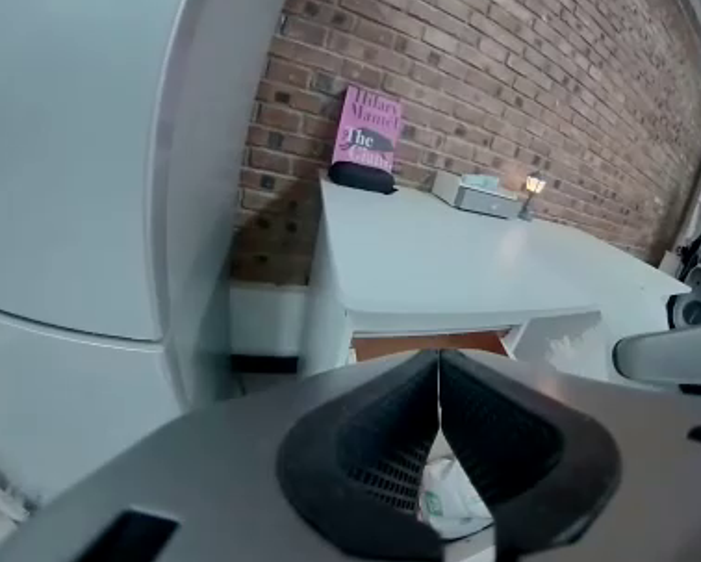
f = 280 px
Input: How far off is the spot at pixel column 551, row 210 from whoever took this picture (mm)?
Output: 973
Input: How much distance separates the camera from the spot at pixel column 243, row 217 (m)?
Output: 0.791
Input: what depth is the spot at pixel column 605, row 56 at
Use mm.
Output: 596
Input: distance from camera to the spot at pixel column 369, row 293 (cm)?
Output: 28.3
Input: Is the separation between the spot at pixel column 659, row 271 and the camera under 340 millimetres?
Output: No
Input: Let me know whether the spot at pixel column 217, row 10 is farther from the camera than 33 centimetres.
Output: No
